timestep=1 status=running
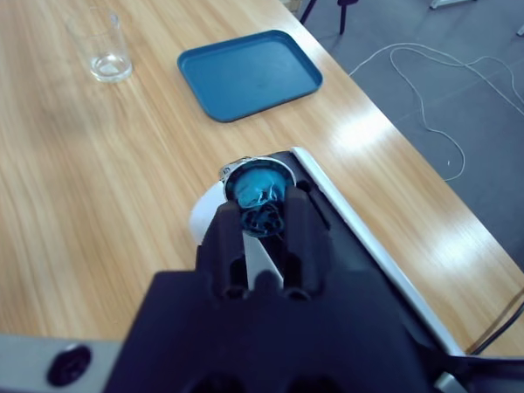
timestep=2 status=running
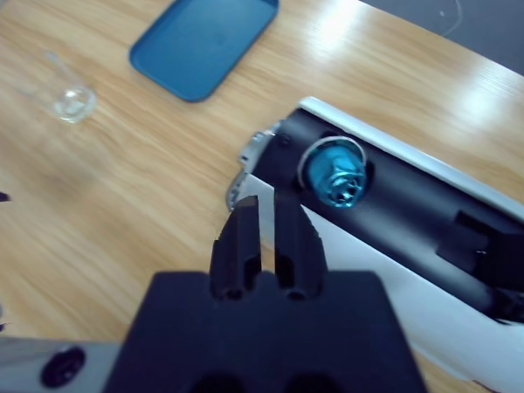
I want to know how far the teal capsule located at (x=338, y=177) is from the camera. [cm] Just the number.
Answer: 12
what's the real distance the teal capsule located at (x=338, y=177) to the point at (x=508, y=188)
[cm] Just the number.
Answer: 36
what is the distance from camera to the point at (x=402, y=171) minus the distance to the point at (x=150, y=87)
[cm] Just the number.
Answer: -30
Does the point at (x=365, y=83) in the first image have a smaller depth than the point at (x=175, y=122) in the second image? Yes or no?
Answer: No.
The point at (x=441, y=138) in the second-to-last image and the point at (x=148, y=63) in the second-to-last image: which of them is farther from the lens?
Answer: point at (x=441, y=138) in the second-to-last image
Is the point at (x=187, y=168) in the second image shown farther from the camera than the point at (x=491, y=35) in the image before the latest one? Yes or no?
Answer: No.
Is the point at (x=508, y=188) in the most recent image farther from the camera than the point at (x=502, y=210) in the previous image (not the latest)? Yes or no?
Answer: No.
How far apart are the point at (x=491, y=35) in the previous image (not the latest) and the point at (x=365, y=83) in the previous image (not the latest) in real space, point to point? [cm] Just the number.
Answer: 154
